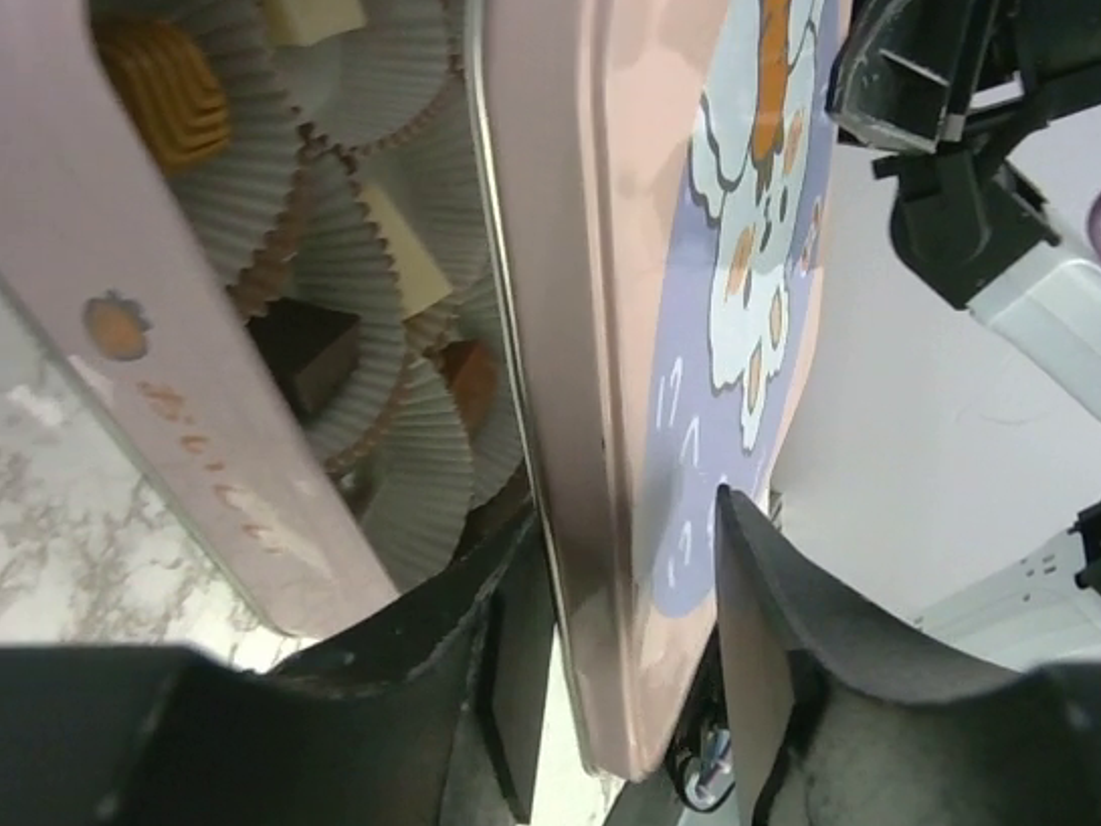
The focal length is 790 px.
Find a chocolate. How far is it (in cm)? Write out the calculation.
Pixel: (310, 346)
Edge pixels: (289, 299), (338, 389)
Size in the image = sqrt((338 - 289)**2 + (389 - 299)**2) = 102 px
Physical size ~ 2.5 cm
Depth = focal length * physical size / size in the image = 790 * 2.5 / 102 = 19.4 cm
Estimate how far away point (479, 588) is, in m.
0.095
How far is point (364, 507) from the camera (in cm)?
22.0
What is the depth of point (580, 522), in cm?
12.9
